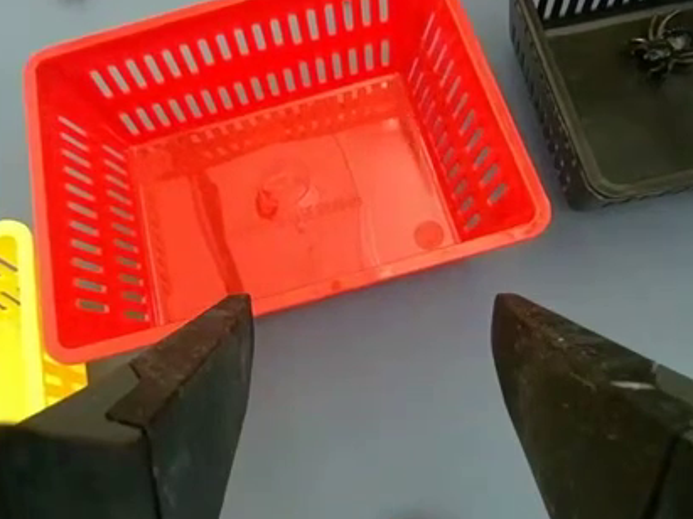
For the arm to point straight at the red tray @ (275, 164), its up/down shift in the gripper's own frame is 0.2 cm up.
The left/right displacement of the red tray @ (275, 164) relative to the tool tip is 3.1 cm left.
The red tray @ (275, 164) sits 23.0 cm from the camera.
